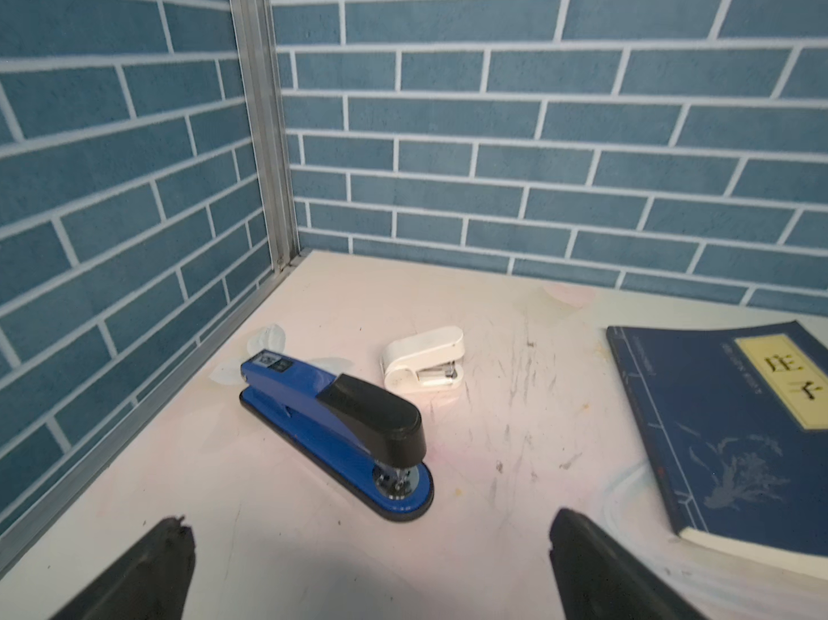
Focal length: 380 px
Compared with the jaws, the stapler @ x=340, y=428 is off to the left.
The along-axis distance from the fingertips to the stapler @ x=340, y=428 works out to 104 millimetres.
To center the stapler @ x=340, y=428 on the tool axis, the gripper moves 18 millimetres left and 72 millimetres down.
